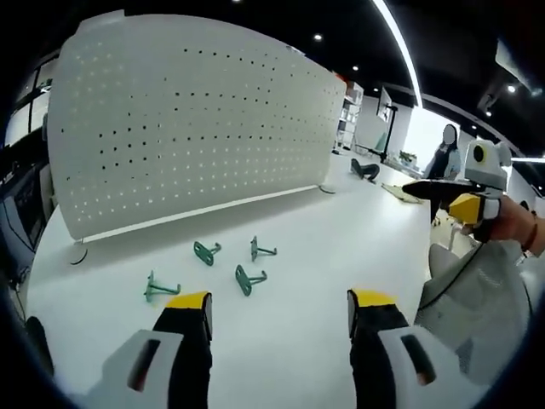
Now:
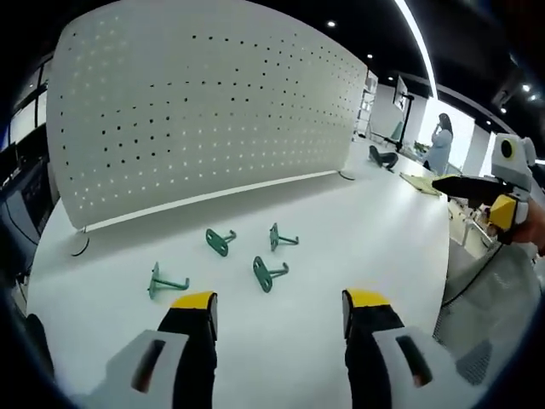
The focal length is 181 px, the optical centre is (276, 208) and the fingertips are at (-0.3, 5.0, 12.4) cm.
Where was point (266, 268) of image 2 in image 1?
[247, 275]
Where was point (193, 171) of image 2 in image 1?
[183, 189]
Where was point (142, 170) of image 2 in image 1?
[136, 188]
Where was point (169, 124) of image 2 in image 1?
[160, 146]
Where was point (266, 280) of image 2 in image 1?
[246, 286]
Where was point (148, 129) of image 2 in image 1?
[141, 151]
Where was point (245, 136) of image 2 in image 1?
[229, 157]
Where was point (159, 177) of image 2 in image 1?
[152, 194]
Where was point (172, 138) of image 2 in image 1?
[163, 159]
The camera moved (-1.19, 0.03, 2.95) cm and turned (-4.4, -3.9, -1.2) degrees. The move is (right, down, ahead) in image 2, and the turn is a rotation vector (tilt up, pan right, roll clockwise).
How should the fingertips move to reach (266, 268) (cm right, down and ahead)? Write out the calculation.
In image 1: (247, 275)
Lens distortion: small
Corrected for the turn = (247, 275) rotated by (4.4, 3.9, 1.2) degrees = (259, 259)
Shift in y = 259 - 268 = -9 px, too small to triangulate
Depth ≈ 21.5 cm
Right of the camera ≈ -1.2 cm
Down from the camera ≈ 7.5 cm
From the fingertips = (right, down, depth) - fingertips = (-1.2, 7.5, 21.5) - (-0.3, 5.0, 12.4) = (-0.9, 2.5, 9.1) cm
Would closing now pinch that exact spot? no
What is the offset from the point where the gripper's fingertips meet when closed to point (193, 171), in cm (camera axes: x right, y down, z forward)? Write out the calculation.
In image 1: (183, 189)
Lens distortion: small
Corrected for the turn = (183, 189) rotated by (4.4, 3.9, 1.2) degrees = (198, 174)
Shift in x = 198 - 193 = 5 px, too small to triangulate
Depth ≈ 27.6 cm
Right of the camera ≈ -14.0 cm
Down from the camera ≈ -6.2 cm
From the fingertips = (right, down, depth) - fingertips = (-14.0, -6.2, 27.6) - (-0.3, 5.0, 12.4) = (-13.7, -11.2, 15.2) cm
Would closing now pinch that exact spot? no
